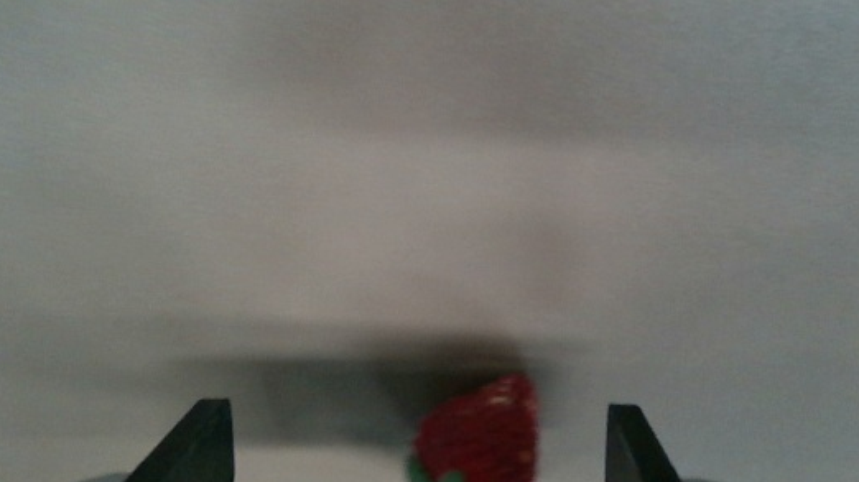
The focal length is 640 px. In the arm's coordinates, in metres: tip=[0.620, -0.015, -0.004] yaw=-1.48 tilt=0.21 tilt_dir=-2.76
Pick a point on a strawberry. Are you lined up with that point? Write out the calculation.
Strawberry: at (473, 463)
Spot straight below the gripper: (426, 416)
Error right in the image ≈ 0.011 m
Error up in the image ≈ 0.006 m (measured in the arm's xy plane; from this camera angle, the point appears below the landing spot)
Image right, in the arm's axes = (cos(yaw), sin(yaw)) = (cos(-1.48), sin(-1.48)) = (0.091, -0.996)
Image up, in the arm's axes = (-sin(yaw), cos(yaw)) = (0.996, 0.091)
Move = error right · image right + error up · image up = 0.011 · (0.091, -0.996) + 0.006 · (0.996, 0.091) = (0.007, -0.010) m
Goal = tip + move = (0.620, -0.015) + (0.007, -0.010) = (0.627, -0.025) m
Length of the move = √(0.007² + (-0.010)²) = 0.012 m
Lined up (within 0.02 m)? 0.012 < 0.02, so yes
